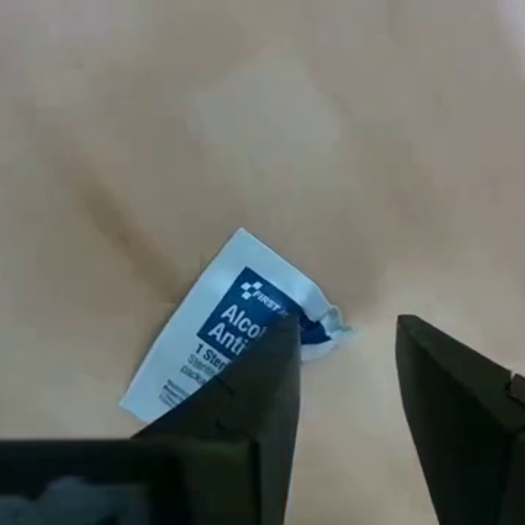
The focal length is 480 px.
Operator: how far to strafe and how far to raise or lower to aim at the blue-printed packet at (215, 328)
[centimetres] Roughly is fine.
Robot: left 3, up 0
